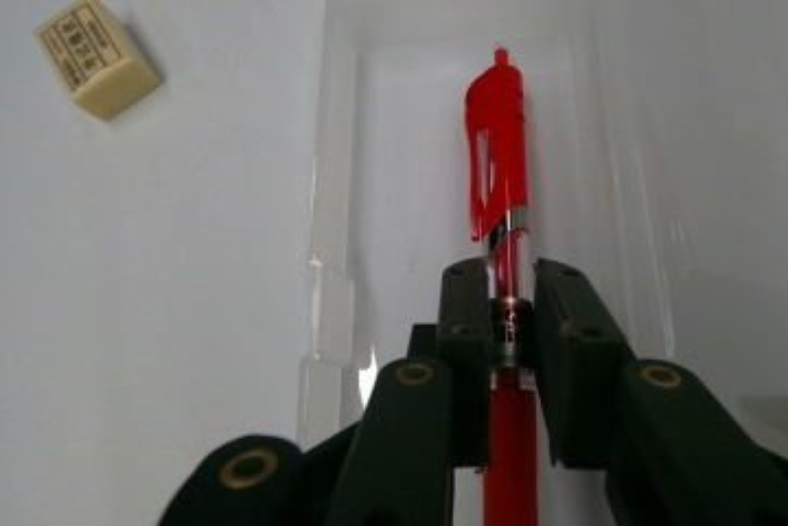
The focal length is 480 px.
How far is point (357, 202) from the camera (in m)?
0.137
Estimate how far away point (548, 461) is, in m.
0.105
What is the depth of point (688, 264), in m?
0.122
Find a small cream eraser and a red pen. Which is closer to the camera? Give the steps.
Small cream eraser: at (97, 60), depth ≈ 14.4 cm
Red pen: at (500, 165), depth ≈ 10.3 cm
Depths: 10.3 < 14.4
Closer to the camera: red pen
